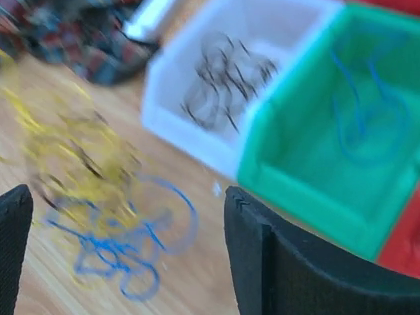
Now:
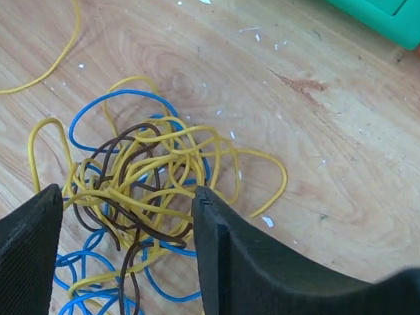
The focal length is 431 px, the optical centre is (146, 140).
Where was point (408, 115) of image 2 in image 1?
hidden
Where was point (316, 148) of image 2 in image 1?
out of view
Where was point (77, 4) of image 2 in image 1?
[161, 224]
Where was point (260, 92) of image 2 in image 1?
hidden
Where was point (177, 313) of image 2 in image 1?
out of view
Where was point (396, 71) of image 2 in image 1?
hidden
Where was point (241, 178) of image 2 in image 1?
out of view
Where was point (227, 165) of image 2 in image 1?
out of view
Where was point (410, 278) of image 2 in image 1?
on the gripper
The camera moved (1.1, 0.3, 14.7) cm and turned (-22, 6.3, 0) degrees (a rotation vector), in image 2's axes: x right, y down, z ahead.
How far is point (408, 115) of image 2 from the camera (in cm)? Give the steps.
In image 1: hidden, so can't triangulate
Depth ≈ 20.6 cm
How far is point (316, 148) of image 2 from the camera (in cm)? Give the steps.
In image 1: out of view, so can't triangulate
Depth ≈ 21.2 cm
